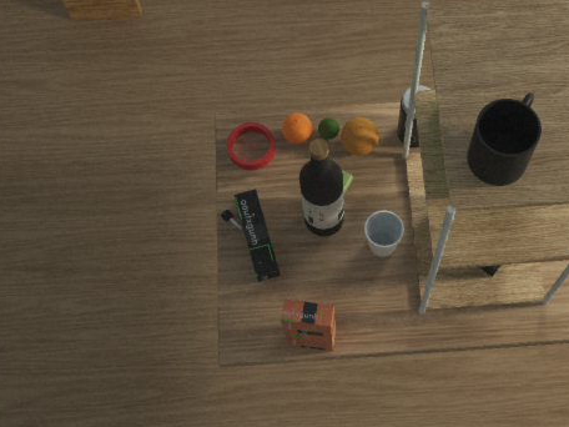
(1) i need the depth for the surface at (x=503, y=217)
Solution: Approximately 1.33 meters.
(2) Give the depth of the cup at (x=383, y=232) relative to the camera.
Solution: Approximately 1.60 meters.
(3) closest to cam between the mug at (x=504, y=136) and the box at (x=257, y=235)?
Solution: The mug.
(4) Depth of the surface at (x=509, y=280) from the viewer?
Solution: Approximately 1.54 meters.
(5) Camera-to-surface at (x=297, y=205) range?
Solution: Approximately 1.64 meters.
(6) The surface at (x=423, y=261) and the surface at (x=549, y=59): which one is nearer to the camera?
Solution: The surface at (x=549, y=59).
